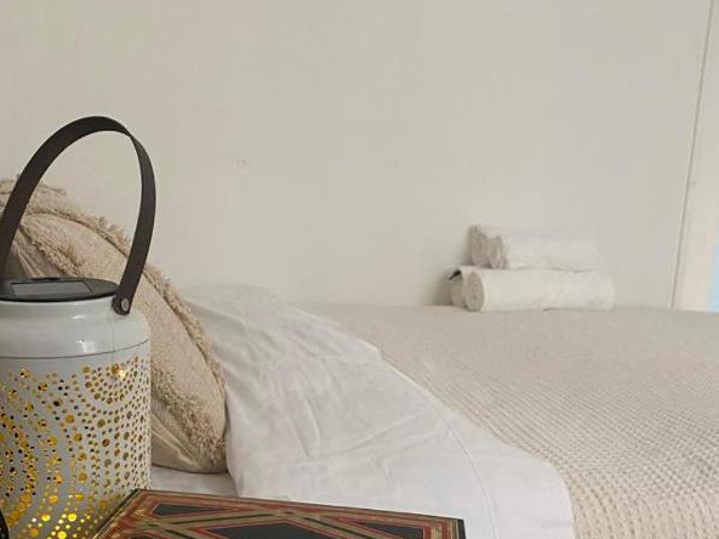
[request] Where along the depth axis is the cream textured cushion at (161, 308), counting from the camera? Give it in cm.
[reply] 104.6
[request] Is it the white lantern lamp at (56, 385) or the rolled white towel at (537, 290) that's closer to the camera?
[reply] white lantern lamp
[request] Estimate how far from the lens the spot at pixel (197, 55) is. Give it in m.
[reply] 2.095
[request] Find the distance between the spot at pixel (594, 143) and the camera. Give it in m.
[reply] 2.521
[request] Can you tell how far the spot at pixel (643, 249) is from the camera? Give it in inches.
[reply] 104.4
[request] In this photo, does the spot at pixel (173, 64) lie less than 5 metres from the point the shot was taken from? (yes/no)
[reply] Yes.
